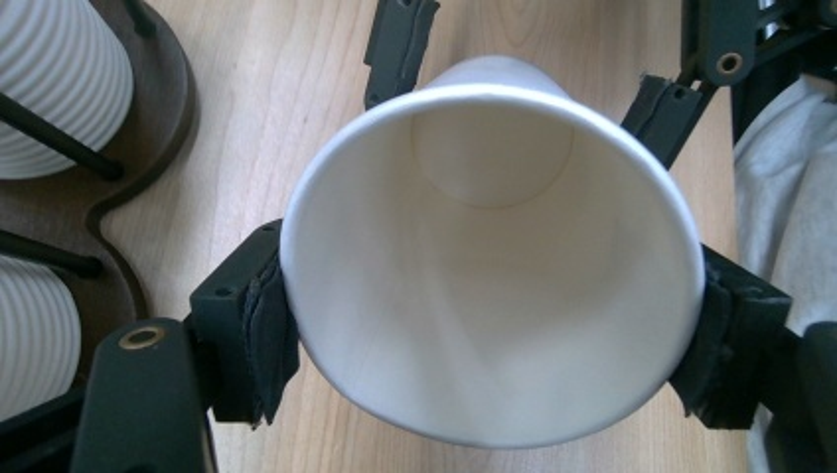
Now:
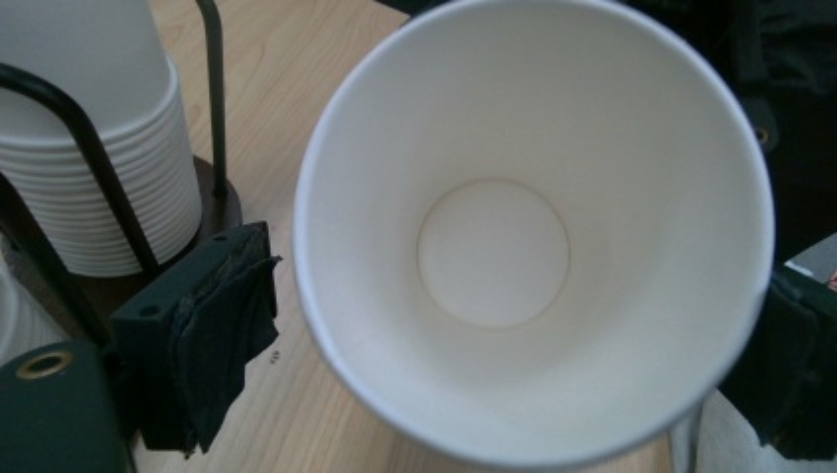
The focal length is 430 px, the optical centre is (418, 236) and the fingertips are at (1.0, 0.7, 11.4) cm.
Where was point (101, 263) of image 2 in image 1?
[22, 163]
